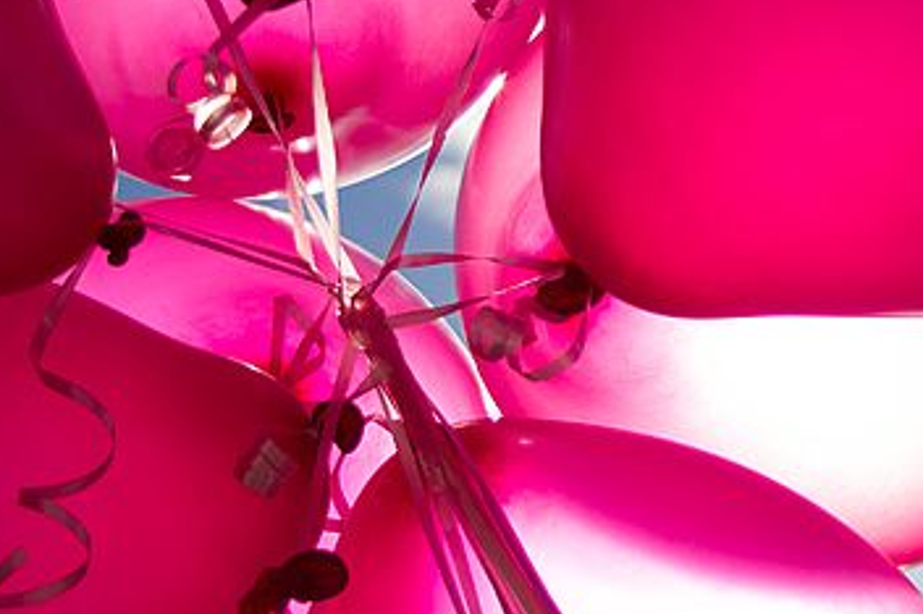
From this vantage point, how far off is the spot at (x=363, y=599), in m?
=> 1.078 meters
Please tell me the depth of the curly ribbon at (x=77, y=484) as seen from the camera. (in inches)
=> 39.3 inches
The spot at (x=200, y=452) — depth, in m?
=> 1.068 meters
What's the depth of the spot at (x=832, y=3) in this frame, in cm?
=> 97.9 centimeters
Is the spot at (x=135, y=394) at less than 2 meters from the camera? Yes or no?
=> Yes
